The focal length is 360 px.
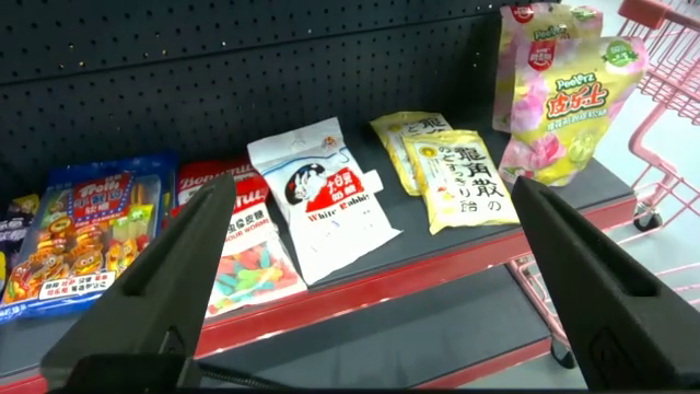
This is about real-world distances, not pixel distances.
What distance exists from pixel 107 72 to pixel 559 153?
0.613m

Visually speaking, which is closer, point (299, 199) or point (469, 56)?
point (299, 199)

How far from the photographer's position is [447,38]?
22.49 inches

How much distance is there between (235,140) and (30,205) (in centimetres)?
28.6

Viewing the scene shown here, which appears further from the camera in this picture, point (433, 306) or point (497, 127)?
point (433, 306)

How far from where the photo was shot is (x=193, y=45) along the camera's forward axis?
461 millimetres

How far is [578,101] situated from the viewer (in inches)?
18.37

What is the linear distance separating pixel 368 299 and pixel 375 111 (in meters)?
0.334

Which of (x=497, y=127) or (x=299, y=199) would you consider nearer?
(x=299, y=199)

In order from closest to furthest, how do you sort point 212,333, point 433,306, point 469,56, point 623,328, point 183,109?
point 623,328, point 212,333, point 183,109, point 469,56, point 433,306

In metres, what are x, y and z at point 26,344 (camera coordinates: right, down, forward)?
(-0.336, 0.144, 0.374)

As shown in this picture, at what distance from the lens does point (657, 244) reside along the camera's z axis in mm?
1099

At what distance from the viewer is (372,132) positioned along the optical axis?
2.039 ft

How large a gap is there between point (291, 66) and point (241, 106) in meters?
0.098

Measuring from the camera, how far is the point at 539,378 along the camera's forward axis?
2.730 feet

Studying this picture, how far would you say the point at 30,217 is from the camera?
47.4cm

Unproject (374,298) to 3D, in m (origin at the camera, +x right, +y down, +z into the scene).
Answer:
(0.033, 0.119, 0.458)

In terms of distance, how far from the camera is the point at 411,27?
54.0 cm

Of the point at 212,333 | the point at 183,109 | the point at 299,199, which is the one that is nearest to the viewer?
the point at 212,333

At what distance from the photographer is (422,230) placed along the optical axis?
483 millimetres

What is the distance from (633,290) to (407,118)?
0.572 meters

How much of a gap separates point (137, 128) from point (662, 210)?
1.363m

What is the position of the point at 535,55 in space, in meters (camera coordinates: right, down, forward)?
(0.235, -0.190, 0.447)
